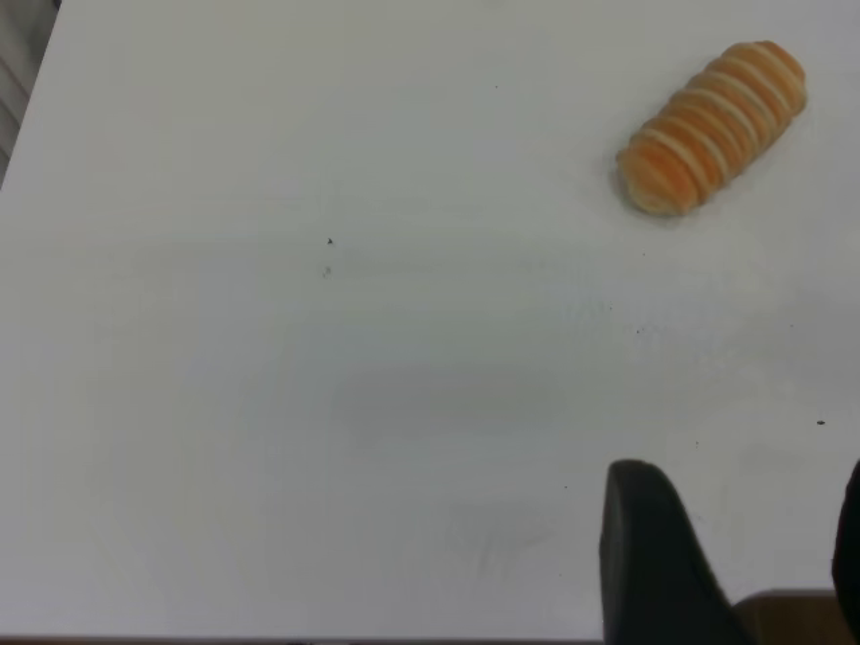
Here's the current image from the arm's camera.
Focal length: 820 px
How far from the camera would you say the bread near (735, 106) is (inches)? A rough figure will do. 19 in
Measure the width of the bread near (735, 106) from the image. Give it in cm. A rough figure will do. 6 cm
